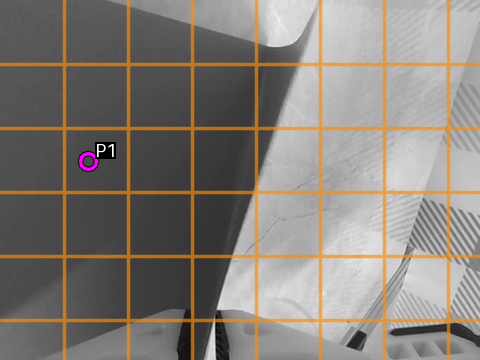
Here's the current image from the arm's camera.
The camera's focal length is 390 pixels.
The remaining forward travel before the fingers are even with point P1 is 0.019 meters.
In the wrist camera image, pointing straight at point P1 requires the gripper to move up.
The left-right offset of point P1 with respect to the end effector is 0.028 meters left.
